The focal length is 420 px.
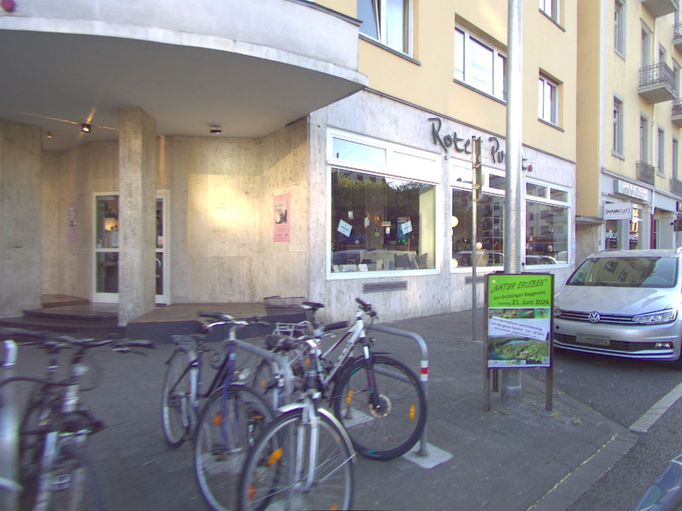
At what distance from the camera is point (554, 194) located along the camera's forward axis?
1464 cm

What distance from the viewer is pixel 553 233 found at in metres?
14.6

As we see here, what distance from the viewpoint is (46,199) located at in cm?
973

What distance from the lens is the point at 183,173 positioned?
828 centimetres

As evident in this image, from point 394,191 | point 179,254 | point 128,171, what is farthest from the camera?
point 394,191

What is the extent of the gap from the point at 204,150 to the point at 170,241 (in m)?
1.85

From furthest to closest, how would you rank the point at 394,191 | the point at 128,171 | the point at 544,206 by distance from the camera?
the point at 394,191, the point at 544,206, the point at 128,171

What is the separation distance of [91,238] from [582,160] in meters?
16.5

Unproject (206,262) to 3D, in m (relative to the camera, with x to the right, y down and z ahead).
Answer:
(-2.66, 0.13, 8.35)

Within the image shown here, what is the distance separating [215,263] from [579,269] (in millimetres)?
6672

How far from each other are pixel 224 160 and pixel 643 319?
734 cm

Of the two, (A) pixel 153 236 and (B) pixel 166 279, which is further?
(B) pixel 166 279

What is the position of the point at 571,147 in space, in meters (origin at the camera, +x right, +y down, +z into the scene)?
(7.64, -3.45, 13.94)

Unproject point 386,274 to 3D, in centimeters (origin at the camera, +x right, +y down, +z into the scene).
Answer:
(90, 37, 834)

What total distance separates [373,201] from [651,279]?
33.9 feet

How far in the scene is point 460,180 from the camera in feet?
32.7

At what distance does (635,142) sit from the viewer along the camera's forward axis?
716 inches

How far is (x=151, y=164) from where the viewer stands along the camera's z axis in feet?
23.3

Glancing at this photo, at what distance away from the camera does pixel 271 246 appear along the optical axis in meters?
8.09

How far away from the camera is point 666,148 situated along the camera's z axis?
21.7 metres

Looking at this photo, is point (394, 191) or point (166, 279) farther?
point (394, 191)

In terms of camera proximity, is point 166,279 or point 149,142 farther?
point 166,279

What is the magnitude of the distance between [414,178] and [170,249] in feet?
16.9
